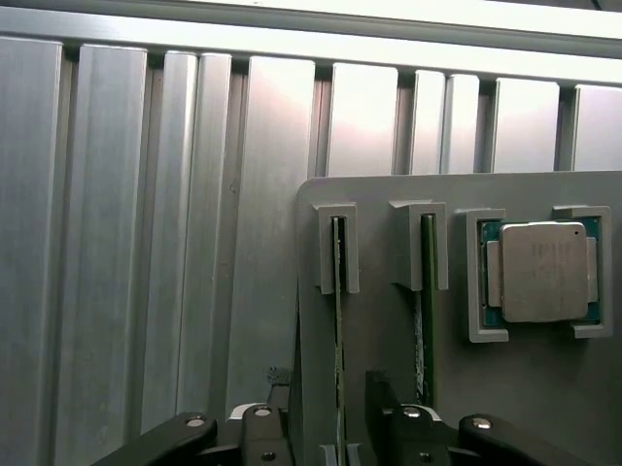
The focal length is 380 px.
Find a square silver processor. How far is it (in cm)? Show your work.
Position in the image: (542, 252)
Edge pixels: (542, 223), (546, 322)
Size in pixels = √((546 − 542)² + (322 − 223)²) = 99 px
Actual size ≈ 4.3 cm
Depth = focal length × actual size ÷ size in pixels = 380 × 4.3 ÷ 99 = 16.5 cm
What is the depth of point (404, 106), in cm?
18.3
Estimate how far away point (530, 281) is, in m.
0.164
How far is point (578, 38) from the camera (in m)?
0.186
